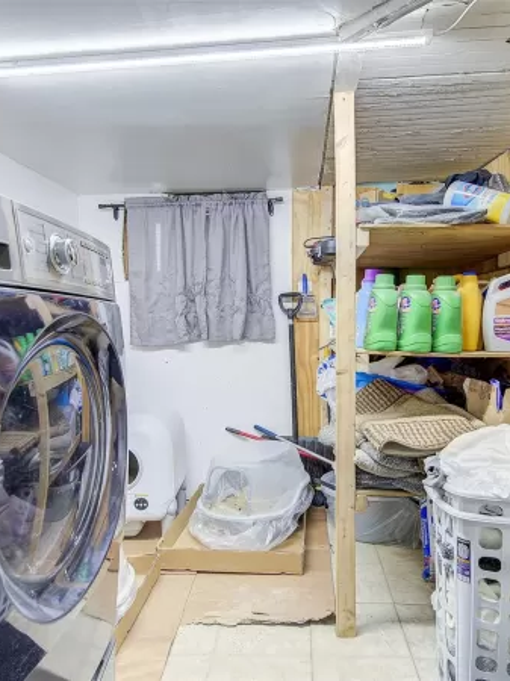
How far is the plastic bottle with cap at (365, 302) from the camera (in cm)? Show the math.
Endpoints: (372, 268), (356, 347)
Real size ≈ 30.1 cm
Apparent size = √((372 − 356)² + (347 − 268)²) = 81 px
Focal length ≈ 490 px
Distance = focal length × real size / apparent size = 490 × 30.1 / 81 = 182.1 cm
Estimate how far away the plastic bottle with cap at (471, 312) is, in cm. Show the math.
Endpoints: (469, 273), (474, 352)
Real size ≈ 28.6 cm
Apparent size = √((474 − 469)² + (352 − 273)²) = 79 px
Distance = focal length × real size / apparent size = 490 × 28.6 / 79 = 177.4 cm
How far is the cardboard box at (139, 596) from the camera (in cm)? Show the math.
Endpoints: (158, 557), (116, 639)
Real size ≈ 37.5 cm
Apparent size = √((158 − 116)² + (639 − 557)²) = 92 px
Distance = focal length × real size / apparent size = 490 × 37.5 / 92 = 199.7 cm
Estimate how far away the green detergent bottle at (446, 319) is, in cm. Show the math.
Endpoints: (446, 275), (447, 353)
Real size ≈ 27.7 cm
Apparent size = √((447 − 446)² + (353 − 275)²) = 78 px
Distance = focal length × real size / apparent size = 490 × 27.7 / 78 = 174.0 cm
